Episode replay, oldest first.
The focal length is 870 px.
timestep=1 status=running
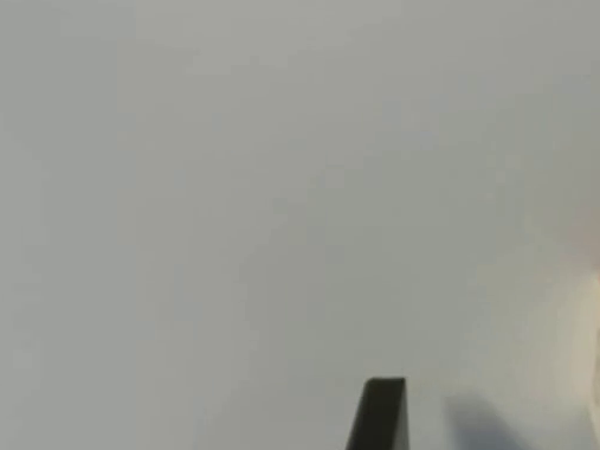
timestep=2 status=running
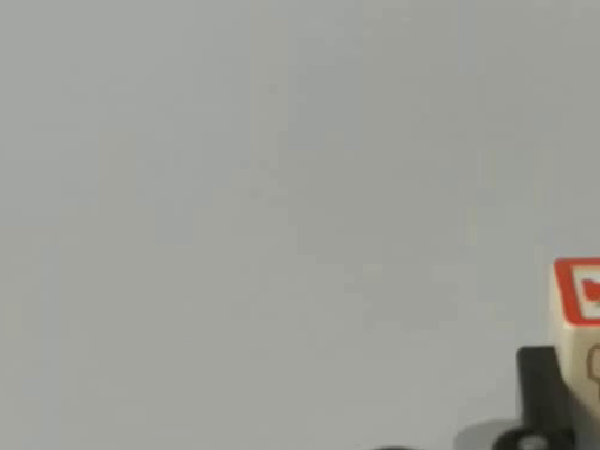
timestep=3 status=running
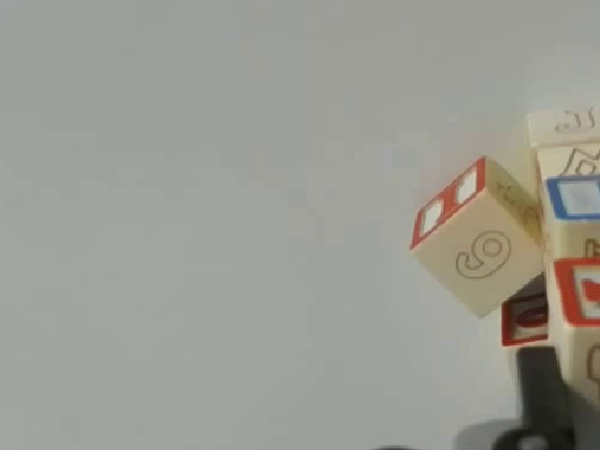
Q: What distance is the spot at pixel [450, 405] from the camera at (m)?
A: 0.297 meters
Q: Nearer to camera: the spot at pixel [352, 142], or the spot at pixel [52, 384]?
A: the spot at pixel [352, 142]
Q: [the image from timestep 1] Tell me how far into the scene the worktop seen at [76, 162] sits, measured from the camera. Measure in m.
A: 0.163 meters
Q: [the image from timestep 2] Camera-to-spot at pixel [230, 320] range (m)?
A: 0.275 meters
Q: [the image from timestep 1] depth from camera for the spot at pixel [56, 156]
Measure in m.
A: 0.163 meters
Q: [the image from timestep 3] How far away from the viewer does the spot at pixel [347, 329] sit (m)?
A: 0.292 meters
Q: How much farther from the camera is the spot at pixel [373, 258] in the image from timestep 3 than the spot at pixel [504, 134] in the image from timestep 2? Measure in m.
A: 0.038 meters
